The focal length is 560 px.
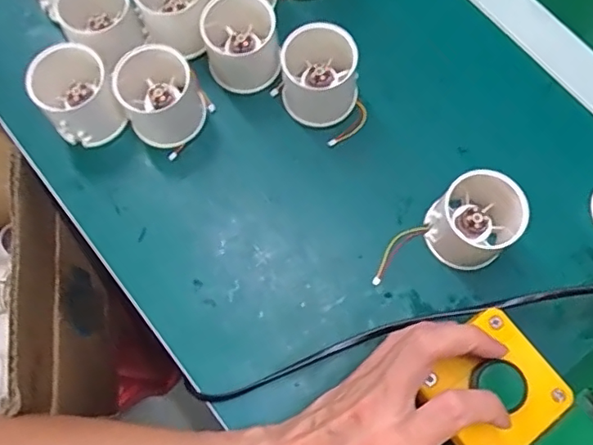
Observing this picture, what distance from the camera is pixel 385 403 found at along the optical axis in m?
0.289

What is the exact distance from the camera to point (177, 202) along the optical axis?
407 millimetres

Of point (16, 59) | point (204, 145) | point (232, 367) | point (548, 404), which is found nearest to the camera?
point (548, 404)

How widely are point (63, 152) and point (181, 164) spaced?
88 mm

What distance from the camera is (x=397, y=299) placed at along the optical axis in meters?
0.382

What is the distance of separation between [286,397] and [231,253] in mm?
103

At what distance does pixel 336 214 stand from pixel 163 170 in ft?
0.427

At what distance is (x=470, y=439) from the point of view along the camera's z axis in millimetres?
304

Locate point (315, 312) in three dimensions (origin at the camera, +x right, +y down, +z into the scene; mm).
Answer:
(13, 61, 379)

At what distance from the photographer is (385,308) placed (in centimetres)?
38.2

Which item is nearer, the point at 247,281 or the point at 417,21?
the point at 247,281

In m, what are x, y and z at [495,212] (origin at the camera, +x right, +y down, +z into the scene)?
(0.135, -0.007, 0.383)

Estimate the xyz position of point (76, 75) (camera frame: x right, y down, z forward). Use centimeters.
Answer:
(-16.0, -10.7, 41.1)

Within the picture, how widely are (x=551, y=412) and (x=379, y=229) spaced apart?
155 mm

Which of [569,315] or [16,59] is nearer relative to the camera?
[569,315]

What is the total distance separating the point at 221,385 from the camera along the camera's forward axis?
0.358 m

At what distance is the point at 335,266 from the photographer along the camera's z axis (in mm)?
393

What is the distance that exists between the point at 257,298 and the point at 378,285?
83 millimetres

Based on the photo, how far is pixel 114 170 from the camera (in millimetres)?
417

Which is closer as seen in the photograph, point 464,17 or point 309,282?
point 309,282

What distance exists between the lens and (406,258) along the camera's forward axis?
38.9 centimetres

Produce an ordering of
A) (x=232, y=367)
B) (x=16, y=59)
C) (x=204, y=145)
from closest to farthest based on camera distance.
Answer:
(x=232, y=367), (x=204, y=145), (x=16, y=59)

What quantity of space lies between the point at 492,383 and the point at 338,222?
15.5cm
